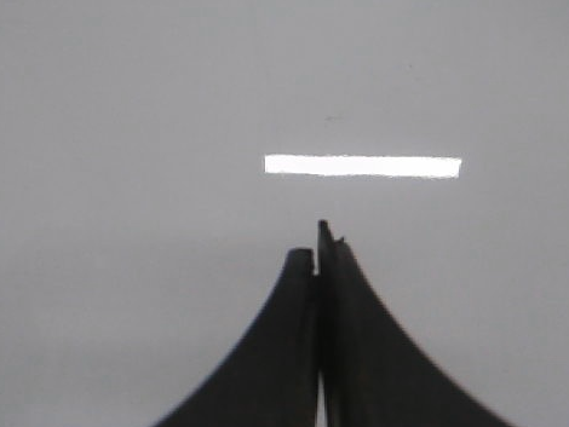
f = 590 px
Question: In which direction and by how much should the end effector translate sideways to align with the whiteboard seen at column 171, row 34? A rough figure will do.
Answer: left by 0.08 meters

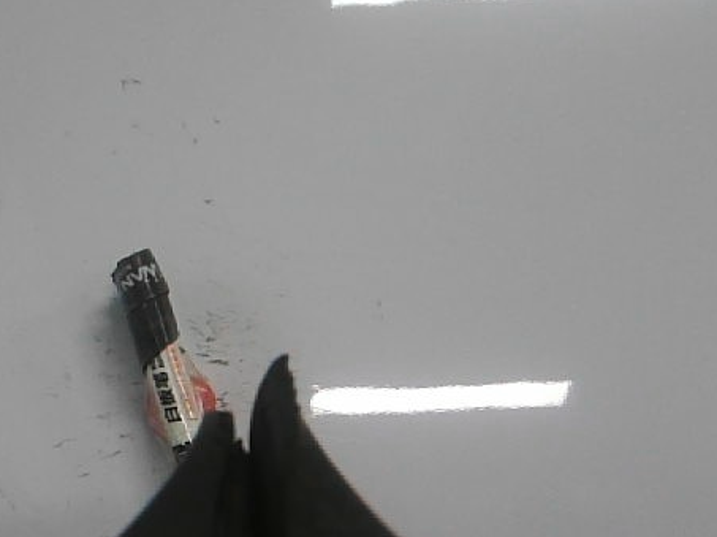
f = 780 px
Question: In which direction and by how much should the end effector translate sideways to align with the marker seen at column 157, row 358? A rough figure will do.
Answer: left by 0.04 meters

